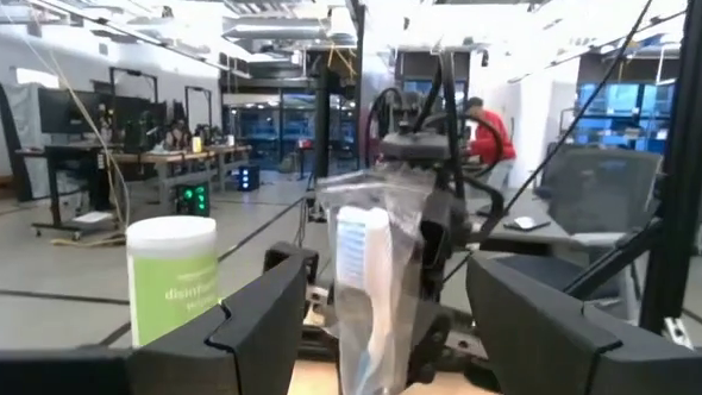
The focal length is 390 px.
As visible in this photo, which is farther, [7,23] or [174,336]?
[7,23]

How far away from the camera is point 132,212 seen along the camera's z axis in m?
4.373

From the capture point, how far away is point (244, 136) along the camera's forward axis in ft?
19.286

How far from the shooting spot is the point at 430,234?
9.79 inches

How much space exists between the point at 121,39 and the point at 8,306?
3.879 metres

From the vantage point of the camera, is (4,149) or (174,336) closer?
(174,336)

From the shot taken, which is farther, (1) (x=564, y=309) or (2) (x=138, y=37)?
(2) (x=138, y=37)

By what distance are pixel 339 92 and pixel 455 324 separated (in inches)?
44.86

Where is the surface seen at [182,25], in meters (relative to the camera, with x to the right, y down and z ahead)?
(-2.289, -2.337, 5.216)

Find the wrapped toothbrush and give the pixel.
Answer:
[358, 280]

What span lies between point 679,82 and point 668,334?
1.062 feet

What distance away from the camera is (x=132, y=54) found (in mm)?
5095

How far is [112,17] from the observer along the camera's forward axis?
4.805m

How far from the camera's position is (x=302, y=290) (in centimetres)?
9.8

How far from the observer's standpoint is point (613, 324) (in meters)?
0.066

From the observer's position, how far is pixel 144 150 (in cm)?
442.9

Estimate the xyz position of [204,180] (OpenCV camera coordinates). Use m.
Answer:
(-1.891, -0.221, 4.947)

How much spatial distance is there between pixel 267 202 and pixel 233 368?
5.551m
